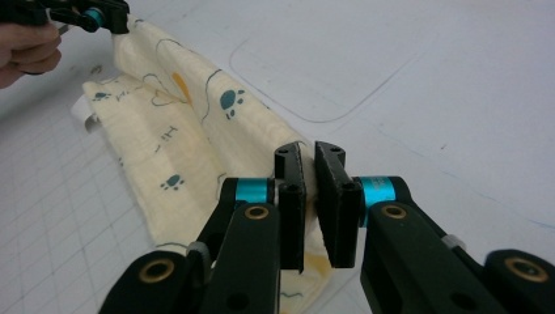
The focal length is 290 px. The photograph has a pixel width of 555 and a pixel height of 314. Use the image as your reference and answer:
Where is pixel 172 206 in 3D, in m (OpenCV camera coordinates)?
(-0.070, 0.033, 0.191)

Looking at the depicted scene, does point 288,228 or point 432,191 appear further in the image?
point 432,191

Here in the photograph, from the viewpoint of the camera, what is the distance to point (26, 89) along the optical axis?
374 mm

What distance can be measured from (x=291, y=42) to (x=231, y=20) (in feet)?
0.314

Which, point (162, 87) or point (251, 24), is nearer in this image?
point (162, 87)

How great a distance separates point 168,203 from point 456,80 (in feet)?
0.676

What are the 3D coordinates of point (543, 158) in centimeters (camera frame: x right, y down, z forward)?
(13.4, 0.1, 14.2)

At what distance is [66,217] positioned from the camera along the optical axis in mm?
221

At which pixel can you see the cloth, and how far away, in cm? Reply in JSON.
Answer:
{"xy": [177, 131], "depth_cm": 23.0}

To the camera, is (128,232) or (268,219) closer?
(268,219)

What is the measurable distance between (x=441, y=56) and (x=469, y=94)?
0.038 metres

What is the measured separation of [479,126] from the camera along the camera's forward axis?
6.35 inches

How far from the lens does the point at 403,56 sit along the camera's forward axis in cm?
20.7

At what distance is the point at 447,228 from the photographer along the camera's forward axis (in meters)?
0.138

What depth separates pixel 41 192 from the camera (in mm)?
247

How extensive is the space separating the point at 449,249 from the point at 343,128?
13.7 centimetres

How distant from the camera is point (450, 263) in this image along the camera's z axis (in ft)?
0.173

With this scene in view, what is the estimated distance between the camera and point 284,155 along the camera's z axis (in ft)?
0.315
